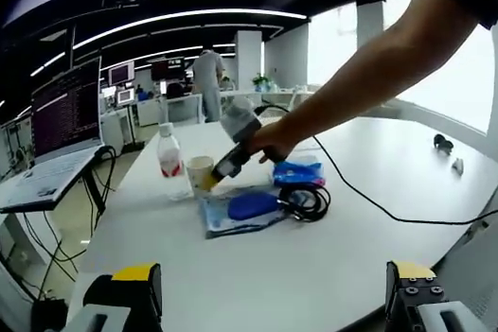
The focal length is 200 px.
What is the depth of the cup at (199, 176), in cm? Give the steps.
Physical size ~ 9.5 cm
Edge pixels: (199, 156), (199, 196)
Apparent size = 196 - 156 = 40 px
Depth = focal length * physical size / apparent size = 200 * 9.5 / 40 = 47.5 cm
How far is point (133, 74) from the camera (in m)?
2.319
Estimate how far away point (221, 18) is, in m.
3.686
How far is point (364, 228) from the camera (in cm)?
35.3
